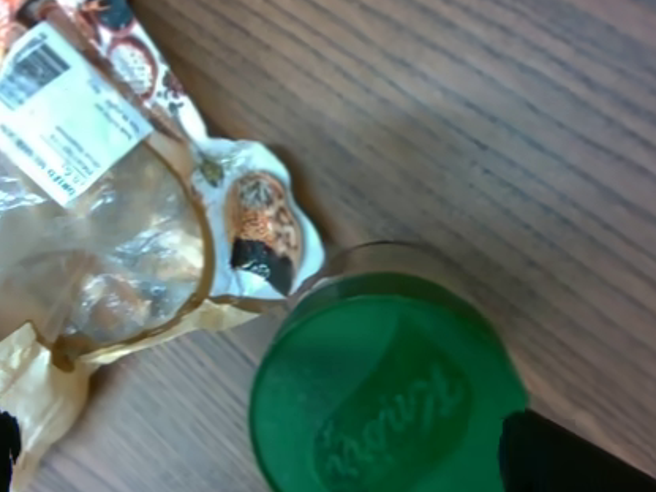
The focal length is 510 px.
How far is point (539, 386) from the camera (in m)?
0.19
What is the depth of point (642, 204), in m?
0.17
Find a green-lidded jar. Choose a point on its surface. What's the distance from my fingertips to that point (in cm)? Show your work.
Where the fingertips would meet: at (266, 434), depth ≈ 9.5 cm
Green-lidded jar: at (386, 399), depth ≈ 11.7 cm
Ahead = object depth - fingertip depth = 11.7 - 9.5 = 2.2 cm
Right of the fingertips ≈ 2.7 cm
Down from the fingertips ≈ 0.0 cm
Distance = sqrt(ahead^2 + right^2 + down^2) = sqrt(2.2^2 + 2.7^2 + 0.0^2) = 3.5 cm
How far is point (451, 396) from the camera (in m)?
0.11
